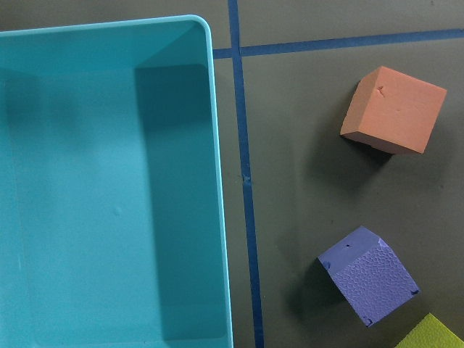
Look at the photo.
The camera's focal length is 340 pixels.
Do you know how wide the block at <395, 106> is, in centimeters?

Around 8.1 cm across.

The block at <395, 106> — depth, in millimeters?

Roughly 300 mm from the viewpoint.

